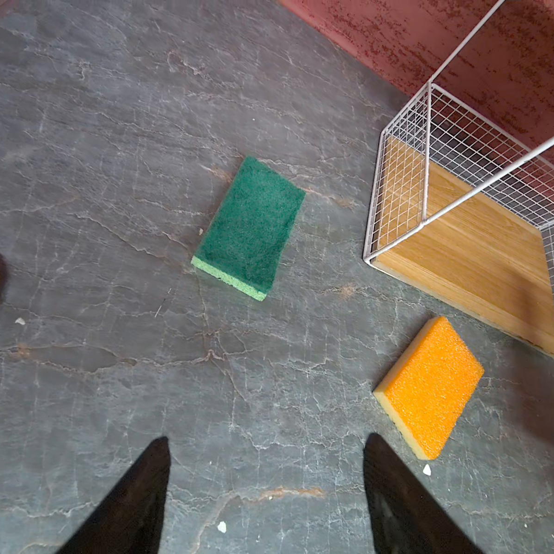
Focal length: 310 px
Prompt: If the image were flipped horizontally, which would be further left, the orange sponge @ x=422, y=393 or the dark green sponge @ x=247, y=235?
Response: The orange sponge

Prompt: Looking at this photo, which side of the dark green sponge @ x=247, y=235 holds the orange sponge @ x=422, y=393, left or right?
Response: Right

